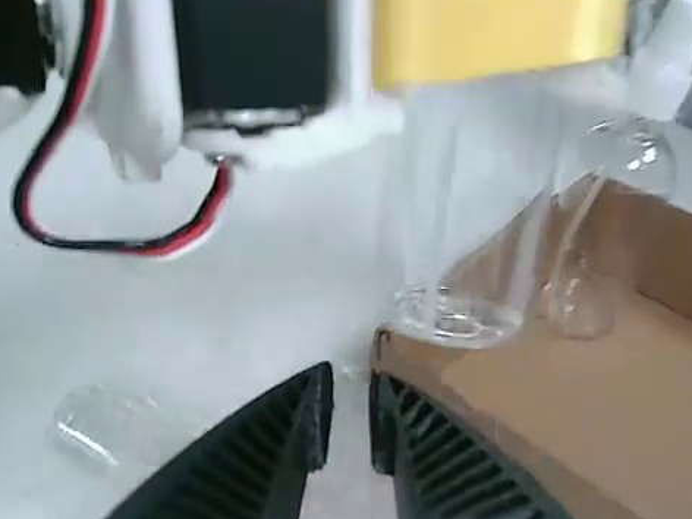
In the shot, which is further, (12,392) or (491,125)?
(491,125)

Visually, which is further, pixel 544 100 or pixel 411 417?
pixel 544 100

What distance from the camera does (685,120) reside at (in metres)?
0.47

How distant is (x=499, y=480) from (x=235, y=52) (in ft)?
0.24

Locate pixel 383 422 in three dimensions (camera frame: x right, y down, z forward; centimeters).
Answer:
(0.7, 3.1, 12.5)

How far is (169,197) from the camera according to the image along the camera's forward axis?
383 mm

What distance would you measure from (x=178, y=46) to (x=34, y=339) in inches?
9.55

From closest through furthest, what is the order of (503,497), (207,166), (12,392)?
1. (503,497)
2. (12,392)
3. (207,166)

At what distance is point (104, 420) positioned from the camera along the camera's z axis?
10.51 inches

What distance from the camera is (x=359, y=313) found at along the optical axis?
12.51 inches

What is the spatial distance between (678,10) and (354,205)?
194 millimetres

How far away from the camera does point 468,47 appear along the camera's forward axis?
11.2cm

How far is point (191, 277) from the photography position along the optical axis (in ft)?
1.09

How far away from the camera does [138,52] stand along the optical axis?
0.09 m

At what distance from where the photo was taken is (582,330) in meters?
0.31

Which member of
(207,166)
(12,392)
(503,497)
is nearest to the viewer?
(503,497)

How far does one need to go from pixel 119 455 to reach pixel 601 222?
24.0cm

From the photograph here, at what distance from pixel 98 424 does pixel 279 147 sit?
200 mm

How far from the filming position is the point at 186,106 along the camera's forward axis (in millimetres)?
97

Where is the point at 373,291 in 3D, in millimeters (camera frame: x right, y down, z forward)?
(14, 16, 329)

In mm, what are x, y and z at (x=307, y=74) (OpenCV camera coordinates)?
(-6, -28, 102)

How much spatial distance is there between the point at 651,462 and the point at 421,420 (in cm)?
18.3
